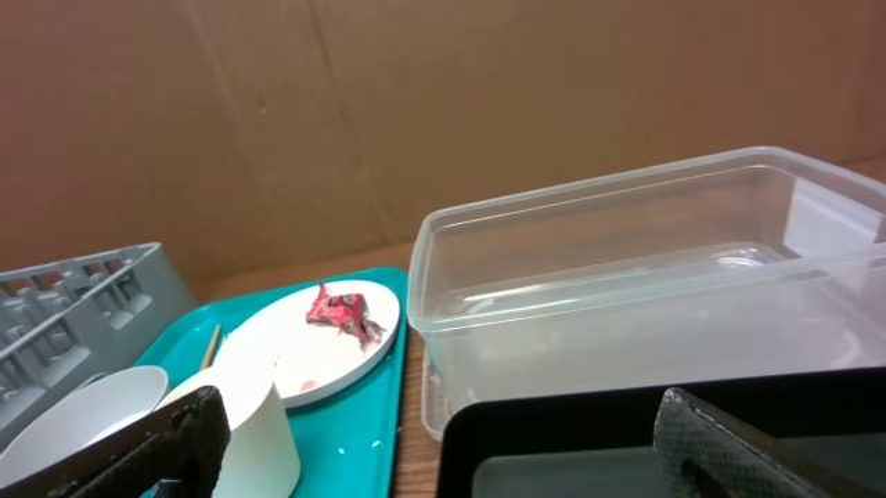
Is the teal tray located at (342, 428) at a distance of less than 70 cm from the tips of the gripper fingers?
yes

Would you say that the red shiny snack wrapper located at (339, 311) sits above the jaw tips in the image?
yes

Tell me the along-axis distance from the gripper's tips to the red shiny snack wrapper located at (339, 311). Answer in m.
0.281

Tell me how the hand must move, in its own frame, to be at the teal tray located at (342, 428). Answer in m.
0.076 to the left; 0.201 down; 0.185 forward

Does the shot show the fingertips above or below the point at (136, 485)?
above

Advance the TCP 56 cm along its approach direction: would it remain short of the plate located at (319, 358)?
no

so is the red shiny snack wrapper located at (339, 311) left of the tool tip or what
yes

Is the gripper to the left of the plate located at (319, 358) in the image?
no

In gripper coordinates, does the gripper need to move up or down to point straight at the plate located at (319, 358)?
down

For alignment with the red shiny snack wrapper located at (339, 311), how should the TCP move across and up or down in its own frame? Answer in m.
0.093 to the left; 0.156 down

